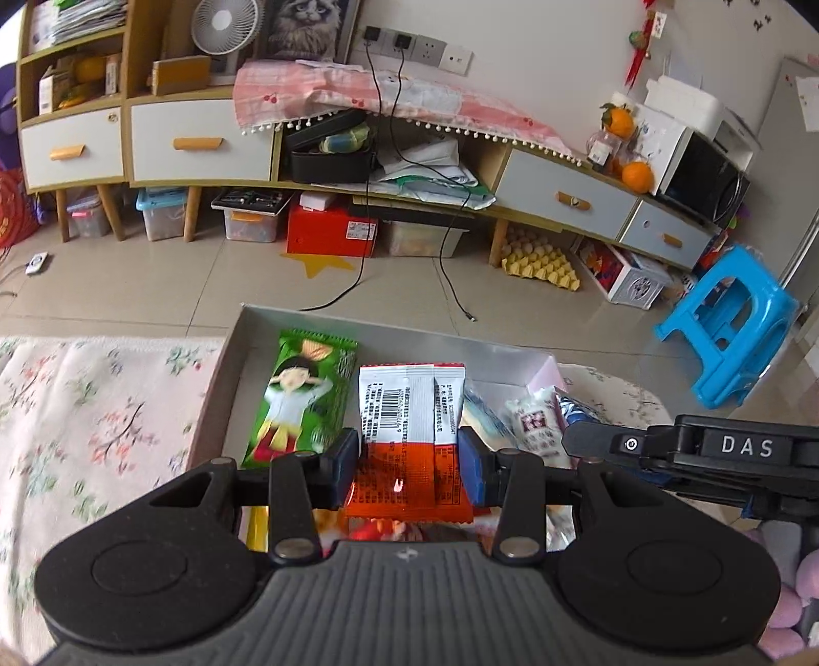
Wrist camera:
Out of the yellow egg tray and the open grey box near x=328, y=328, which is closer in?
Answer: open grey box
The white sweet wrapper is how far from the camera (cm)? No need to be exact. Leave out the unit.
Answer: 26
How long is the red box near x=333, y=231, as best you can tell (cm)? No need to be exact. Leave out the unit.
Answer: 23
